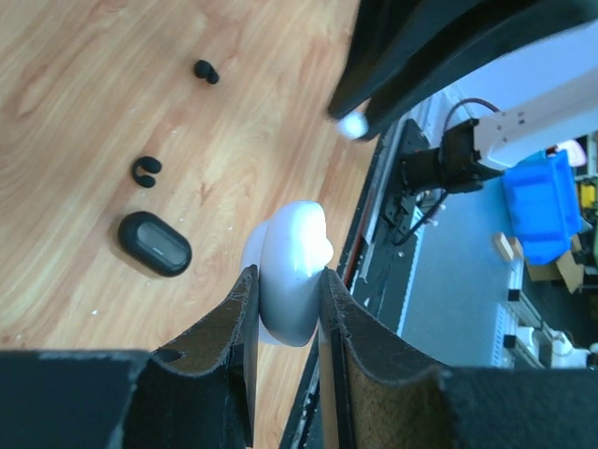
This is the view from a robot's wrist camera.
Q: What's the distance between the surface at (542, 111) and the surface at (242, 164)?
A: 33.8 centimetres
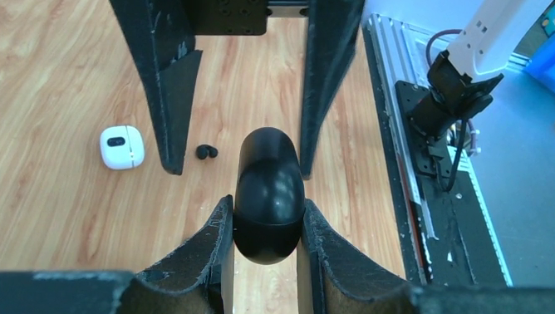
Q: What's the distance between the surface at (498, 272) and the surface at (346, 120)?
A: 29.9 centimetres
